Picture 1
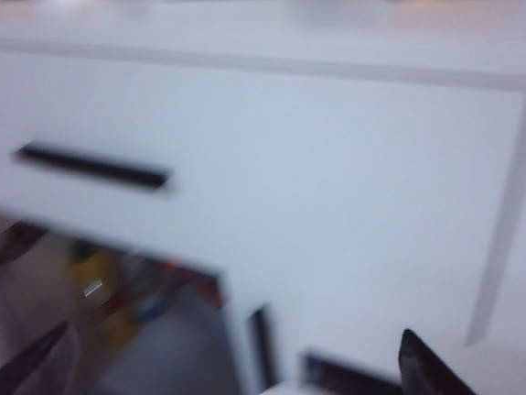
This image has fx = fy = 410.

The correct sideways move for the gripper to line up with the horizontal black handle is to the left.
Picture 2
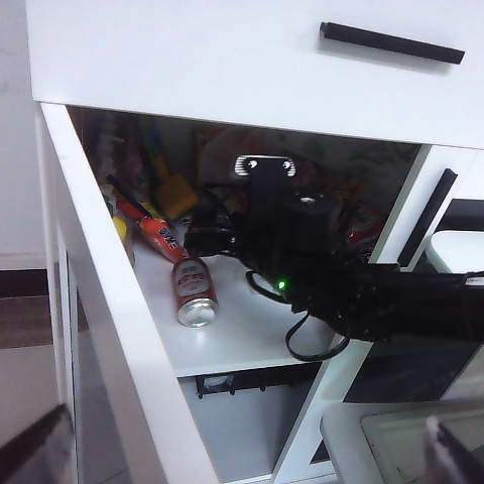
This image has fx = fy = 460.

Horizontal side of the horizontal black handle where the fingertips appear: left
